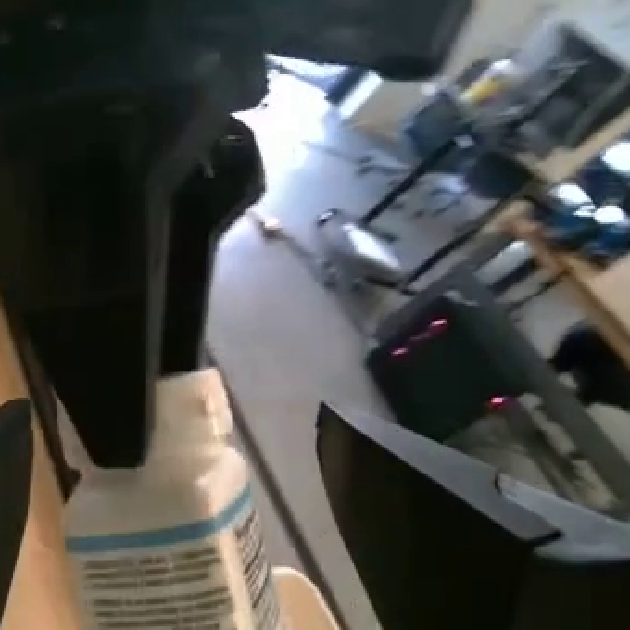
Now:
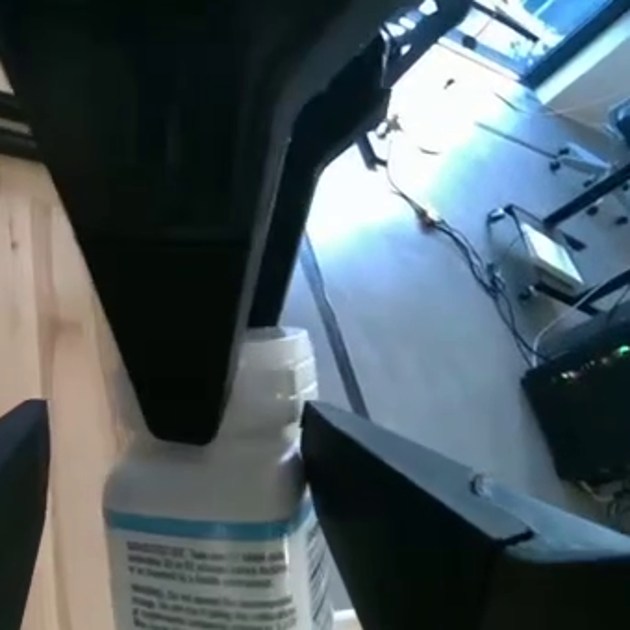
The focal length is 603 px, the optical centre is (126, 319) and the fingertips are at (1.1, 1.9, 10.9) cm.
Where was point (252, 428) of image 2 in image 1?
[178, 450]
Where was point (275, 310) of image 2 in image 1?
[191, 356]
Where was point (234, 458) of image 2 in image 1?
[165, 475]
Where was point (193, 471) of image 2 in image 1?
[133, 491]
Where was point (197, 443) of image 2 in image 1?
[131, 467]
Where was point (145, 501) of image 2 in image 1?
[97, 523]
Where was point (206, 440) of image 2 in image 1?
[138, 463]
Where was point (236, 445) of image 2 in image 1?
[165, 465]
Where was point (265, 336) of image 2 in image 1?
[181, 374]
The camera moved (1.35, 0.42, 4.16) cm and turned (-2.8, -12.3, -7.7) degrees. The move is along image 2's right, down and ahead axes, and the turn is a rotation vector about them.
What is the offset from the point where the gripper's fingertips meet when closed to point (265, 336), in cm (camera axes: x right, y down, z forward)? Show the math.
Same point in image 1: (181, 374)
Lens distortion: too large to triangulate
Depth by eye ≈ 11.0 cm
Right of the camera = (x − centre x) × depth / focal length = (265 − 126) × 11.0 / 603 = 2.5 cm
Down from the camera = (y − centre y) × depth / focal length = (336 − 319) × 11.0 / 603 = 0.3 cm
Offset = (right, down, depth) − fingertips = (2.5, 0.3, 11.0) − (1.1, 1.9, 10.9) = (1.4, -1.6, 0.1) cm
Would the fingertips close on that exact spot? maybe
